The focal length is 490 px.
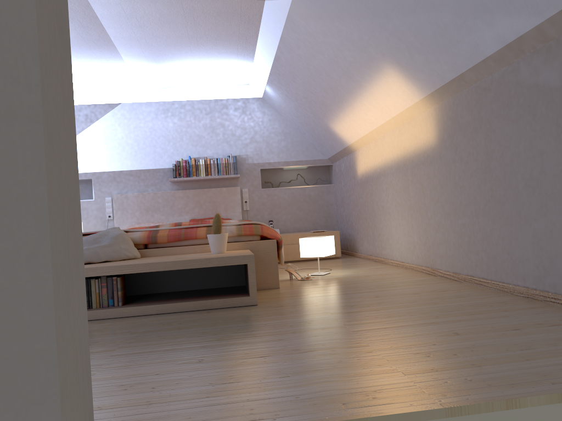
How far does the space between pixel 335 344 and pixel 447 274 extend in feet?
6.01

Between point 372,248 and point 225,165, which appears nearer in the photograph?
point 372,248

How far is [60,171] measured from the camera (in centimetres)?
101

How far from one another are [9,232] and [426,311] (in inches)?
77.7

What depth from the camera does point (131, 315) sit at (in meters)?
2.83

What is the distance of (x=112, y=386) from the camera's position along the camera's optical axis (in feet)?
5.14

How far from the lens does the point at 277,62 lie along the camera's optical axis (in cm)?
514

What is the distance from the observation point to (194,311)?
2.86 m

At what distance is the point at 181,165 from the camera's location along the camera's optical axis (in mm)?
6335

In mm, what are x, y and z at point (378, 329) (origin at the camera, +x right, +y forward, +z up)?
(419, 2082, -511)

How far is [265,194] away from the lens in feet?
21.8

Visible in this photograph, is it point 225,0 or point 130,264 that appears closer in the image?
point 130,264

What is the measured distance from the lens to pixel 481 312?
228cm

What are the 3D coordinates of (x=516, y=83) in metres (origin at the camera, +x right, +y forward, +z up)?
(1.23, 2.54, 0.67)

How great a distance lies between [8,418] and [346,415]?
29.4 inches

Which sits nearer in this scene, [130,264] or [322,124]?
[130,264]

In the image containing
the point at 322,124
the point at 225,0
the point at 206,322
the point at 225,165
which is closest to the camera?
the point at 206,322

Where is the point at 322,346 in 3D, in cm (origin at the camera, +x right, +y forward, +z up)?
(16, 187, -52)

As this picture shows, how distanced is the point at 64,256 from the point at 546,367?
1.37 m

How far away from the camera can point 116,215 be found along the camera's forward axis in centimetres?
629

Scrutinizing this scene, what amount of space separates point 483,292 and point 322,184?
14.3 ft

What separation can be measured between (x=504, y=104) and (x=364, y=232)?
2944mm

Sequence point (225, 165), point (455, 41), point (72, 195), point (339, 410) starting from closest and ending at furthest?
point (72, 195) → point (339, 410) → point (455, 41) → point (225, 165)
